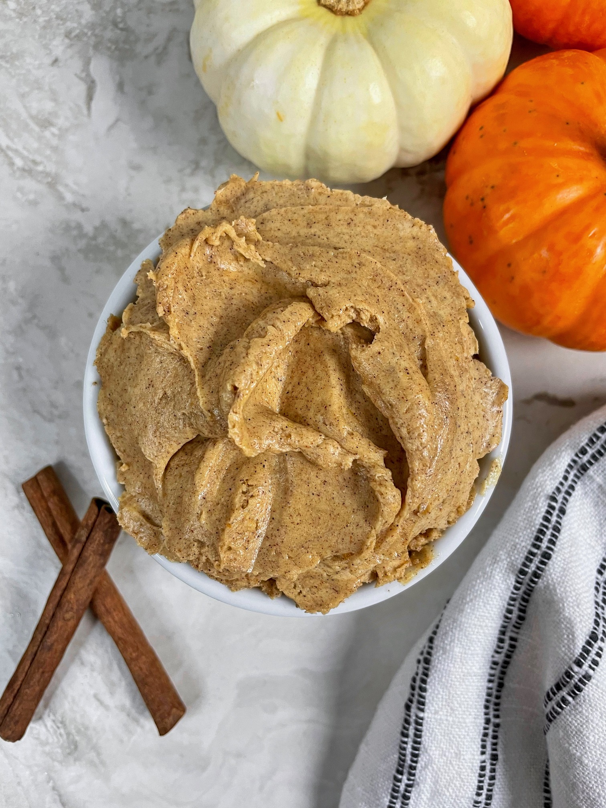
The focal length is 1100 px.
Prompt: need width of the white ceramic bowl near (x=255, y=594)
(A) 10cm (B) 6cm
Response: A

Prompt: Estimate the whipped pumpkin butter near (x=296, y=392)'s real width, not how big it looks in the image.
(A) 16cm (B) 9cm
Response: B

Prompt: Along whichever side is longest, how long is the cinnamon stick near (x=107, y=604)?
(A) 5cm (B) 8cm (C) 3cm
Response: B

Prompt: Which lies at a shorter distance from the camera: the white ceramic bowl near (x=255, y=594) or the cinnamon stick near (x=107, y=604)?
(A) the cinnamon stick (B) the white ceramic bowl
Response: B

